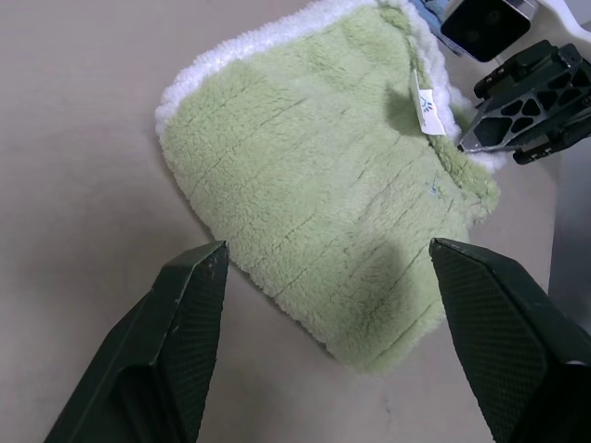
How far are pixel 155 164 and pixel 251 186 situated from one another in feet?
0.14

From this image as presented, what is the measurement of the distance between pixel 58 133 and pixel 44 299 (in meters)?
0.07

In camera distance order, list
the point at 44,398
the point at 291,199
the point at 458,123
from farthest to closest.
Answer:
1. the point at 458,123
2. the point at 291,199
3. the point at 44,398

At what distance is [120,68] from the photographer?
0.532 feet

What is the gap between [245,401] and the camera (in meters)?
0.11

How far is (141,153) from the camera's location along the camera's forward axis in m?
0.14

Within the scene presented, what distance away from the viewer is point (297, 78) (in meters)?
0.15

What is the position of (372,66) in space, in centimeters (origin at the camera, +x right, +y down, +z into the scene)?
(3.5, -7.2, 16.8)

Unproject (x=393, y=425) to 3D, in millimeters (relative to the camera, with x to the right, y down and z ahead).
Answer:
(35, 72, 128)

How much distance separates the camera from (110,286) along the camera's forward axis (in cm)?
11.3

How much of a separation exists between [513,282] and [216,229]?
3.58 inches

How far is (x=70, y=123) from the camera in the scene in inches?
5.42

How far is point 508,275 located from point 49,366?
114 millimetres

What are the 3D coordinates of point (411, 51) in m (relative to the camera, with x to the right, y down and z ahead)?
(0.055, -0.082, 0.175)

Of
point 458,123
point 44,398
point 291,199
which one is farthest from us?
point 458,123

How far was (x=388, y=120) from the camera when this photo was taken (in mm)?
161

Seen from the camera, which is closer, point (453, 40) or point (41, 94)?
point (41, 94)

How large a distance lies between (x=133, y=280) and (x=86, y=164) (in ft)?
0.16

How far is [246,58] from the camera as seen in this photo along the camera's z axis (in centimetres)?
13.7

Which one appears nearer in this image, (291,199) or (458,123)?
(291,199)

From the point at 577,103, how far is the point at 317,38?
13.1 centimetres

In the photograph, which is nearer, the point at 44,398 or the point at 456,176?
the point at 44,398

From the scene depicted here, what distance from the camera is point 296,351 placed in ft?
0.40
